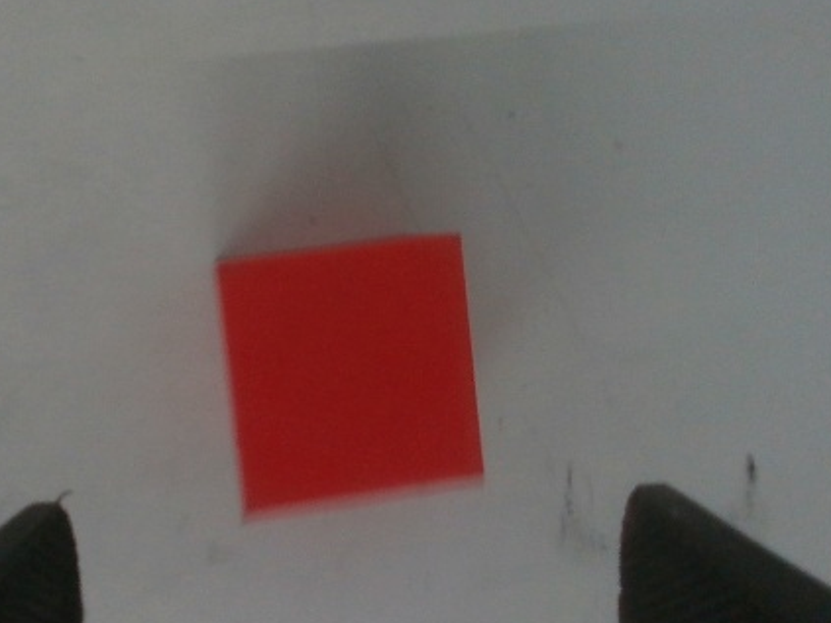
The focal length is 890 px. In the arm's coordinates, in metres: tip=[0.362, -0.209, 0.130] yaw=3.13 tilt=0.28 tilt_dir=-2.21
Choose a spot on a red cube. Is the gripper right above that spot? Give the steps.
Red cube: at (350, 370)
Where the gripper would land: (292, 447)
Error right in the image ≈ 0.012 m
Error up in the image ≈ 0.014 m
Image right, in the arm's axes = (cos(yaw), sin(yaw)) = (cos(3.13), sin(3.13)) = (-1.000, 0.012)
Image up, in the arm's axes = (-sin(yaw), cos(yaw)) = (-0.012, -1.000)
Move = error right * image right + error up * image up = 0.012 * (-1.000, 0.012) + 0.014 * (-0.012, -1.000) = (-0.012, -0.014) m
New position = tip + move = (0.362, -0.209) + (-0.012, -0.014) = (0.350, -0.223) m
Length of the move = sqrt((-0.012)^2 + (-0.014)^2) = 0.018 m
Lined up (within 0.02 m)? 0.018 < 0.02, so yes
